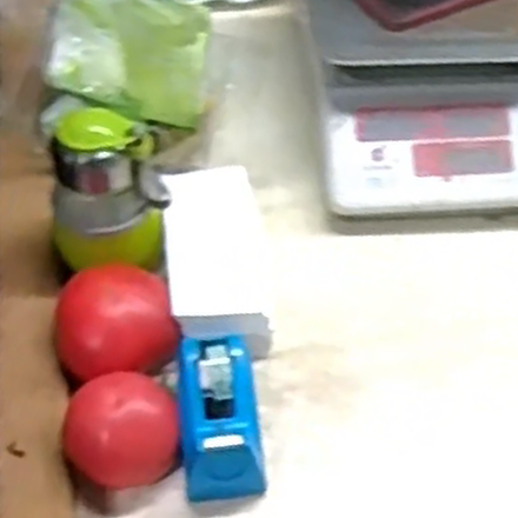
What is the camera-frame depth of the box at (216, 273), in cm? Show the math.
Edges: (234, 166), (254, 358)
Real size across the line of sight ≈ 15.5 cm
Apparent size = √((254 - 234)² + (358 - 166)²) = 193 px
Focal length ≈ 920 px
Distance = focal length × real size / apparent size = 920 × 15.5 / 193 = 73.9 cm
